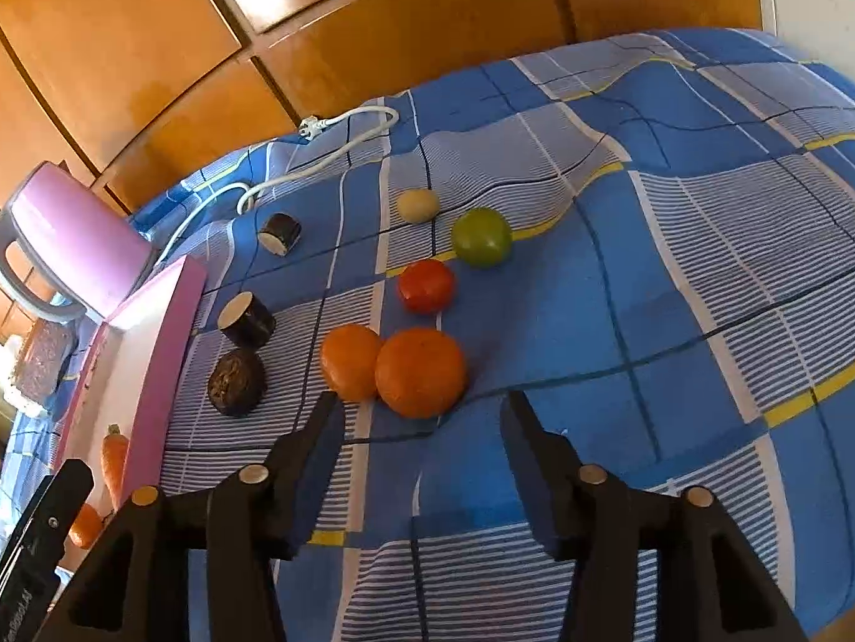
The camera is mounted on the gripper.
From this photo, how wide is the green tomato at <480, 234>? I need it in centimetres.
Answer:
3cm
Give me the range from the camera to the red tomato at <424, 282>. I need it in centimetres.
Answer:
19cm
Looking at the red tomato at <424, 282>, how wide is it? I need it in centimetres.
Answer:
3cm
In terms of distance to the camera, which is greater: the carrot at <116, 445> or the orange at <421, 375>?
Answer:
the carrot
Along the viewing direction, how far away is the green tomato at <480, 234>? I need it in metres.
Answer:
0.20m
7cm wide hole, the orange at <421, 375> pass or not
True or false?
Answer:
true
